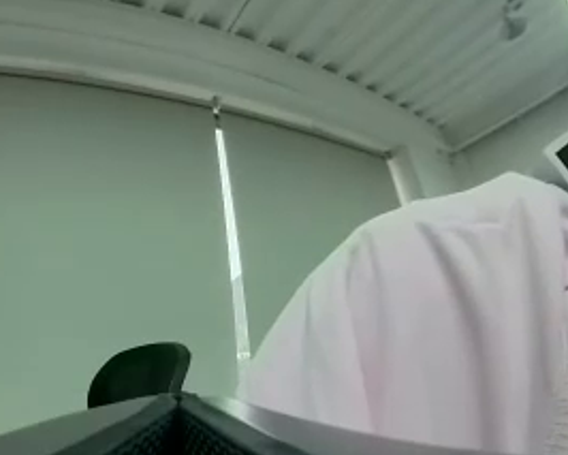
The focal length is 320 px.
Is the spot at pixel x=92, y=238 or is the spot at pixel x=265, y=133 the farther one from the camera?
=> The spot at pixel x=265, y=133.
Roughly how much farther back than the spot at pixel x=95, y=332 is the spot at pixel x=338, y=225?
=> 1.19 m.
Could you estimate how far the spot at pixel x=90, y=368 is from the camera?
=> 1.05 m.
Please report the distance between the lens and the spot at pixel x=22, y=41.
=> 1.16 m.
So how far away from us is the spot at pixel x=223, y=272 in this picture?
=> 1.60 m.
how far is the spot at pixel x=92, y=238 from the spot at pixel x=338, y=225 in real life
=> 1.61 m.
